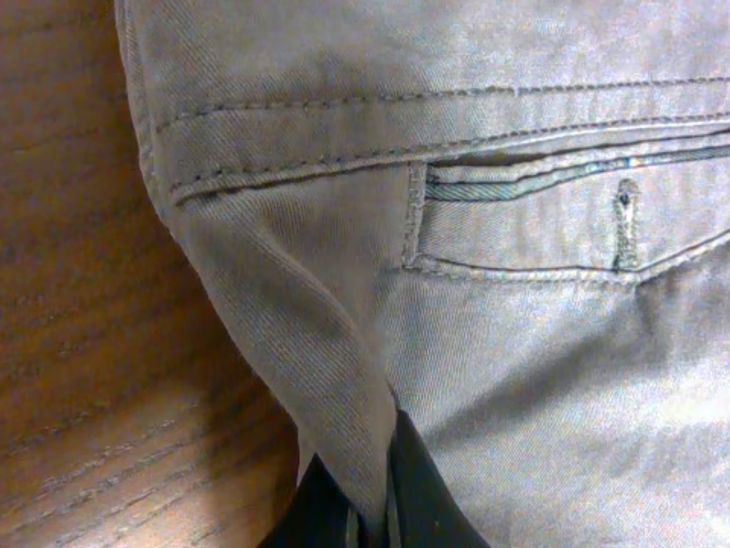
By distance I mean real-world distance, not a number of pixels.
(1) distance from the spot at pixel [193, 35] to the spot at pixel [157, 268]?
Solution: 5.1 cm
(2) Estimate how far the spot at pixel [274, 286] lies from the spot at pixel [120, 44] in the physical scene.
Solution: 6.2 cm
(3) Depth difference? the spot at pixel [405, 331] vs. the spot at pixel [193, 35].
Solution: 2.5 cm
